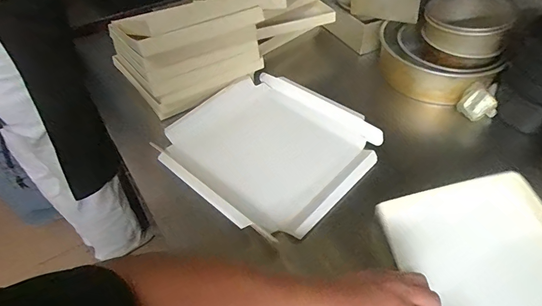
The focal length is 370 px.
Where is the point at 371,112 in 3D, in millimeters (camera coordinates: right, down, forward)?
(241, -98, 897)

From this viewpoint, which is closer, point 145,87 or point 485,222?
point 485,222

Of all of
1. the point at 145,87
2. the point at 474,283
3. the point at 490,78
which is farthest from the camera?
the point at 490,78

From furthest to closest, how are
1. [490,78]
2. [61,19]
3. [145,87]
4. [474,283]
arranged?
1. [61,19]
2. [490,78]
3. [145,87]
4. [474,283]

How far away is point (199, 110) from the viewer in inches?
29.12

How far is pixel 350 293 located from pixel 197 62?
0.454 meters

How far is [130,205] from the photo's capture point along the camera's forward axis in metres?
1.144

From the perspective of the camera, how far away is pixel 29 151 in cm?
100.5

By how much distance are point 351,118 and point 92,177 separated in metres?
0.670

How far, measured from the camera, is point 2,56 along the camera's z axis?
0.719 meters

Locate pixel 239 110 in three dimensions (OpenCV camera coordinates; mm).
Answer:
(-65, -87, 763)

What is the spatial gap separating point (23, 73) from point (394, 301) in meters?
0.794

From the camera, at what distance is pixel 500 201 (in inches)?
20.74

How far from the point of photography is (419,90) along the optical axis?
0.779 meters

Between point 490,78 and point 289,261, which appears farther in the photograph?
point 490,78

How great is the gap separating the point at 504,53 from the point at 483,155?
21.3 cm

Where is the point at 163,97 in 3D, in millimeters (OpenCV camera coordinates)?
(-197, -102, 682)

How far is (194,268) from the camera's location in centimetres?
45.1

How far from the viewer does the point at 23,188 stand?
134.3 centimetres

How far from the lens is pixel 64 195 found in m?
1.139

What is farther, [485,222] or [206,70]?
[206,70]

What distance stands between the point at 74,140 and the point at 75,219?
402mm

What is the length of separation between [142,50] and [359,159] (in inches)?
15.71
